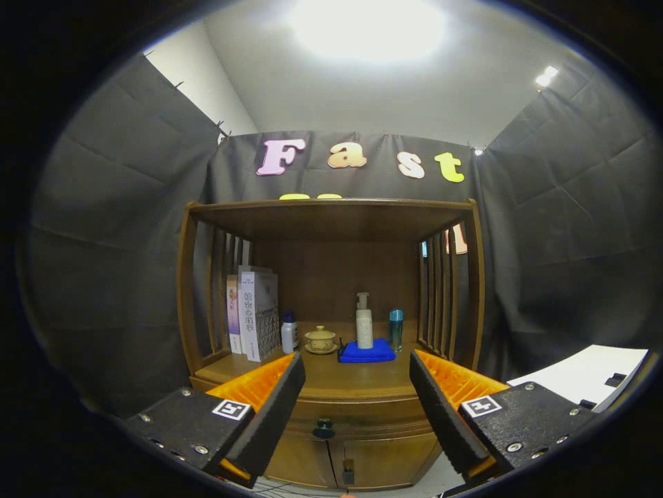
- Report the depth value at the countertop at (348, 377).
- 39.4 cm.
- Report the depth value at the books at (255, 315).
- 46.9 cm.
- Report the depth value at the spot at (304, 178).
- 130.5 cm.
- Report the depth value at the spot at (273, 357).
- 49.9 cm.
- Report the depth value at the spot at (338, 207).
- 37.4 cm.
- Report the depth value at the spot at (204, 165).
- 116.5 cm.
